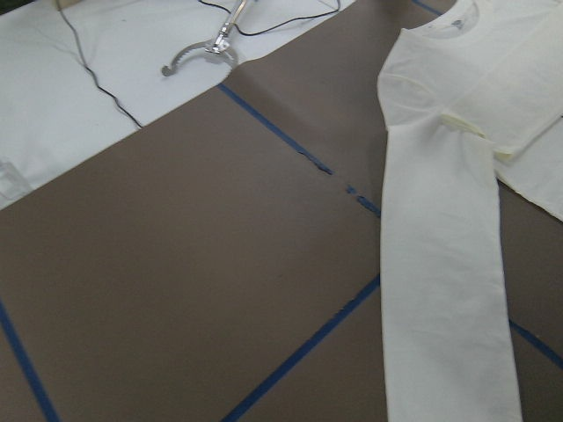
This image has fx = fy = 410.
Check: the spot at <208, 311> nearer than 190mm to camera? No.
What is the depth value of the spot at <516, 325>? About 429mm.
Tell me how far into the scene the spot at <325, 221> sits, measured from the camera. About 509mm.
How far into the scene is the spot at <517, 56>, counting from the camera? About 661mm.
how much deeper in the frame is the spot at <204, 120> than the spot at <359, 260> About 132mm.
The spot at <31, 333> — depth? About 446mm.
